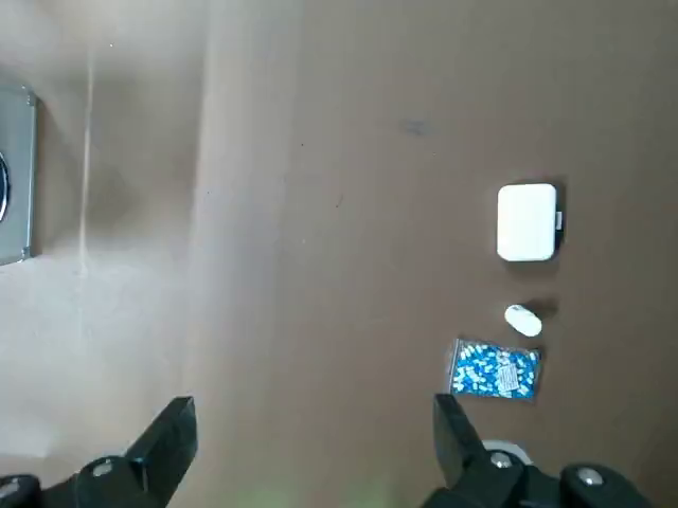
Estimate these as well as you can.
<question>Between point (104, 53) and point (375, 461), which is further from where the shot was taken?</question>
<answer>point (375, 461)</answer>
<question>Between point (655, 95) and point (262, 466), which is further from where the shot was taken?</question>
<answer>point (262, 466)</answer>
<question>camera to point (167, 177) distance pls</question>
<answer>approximately 23.5 inches</answer>
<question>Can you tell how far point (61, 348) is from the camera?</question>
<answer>approximately 25.3 inches</answer>
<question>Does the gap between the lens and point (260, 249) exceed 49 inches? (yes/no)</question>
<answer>no</answer>
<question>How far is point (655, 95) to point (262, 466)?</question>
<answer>approximately 32.2 inches</answer>
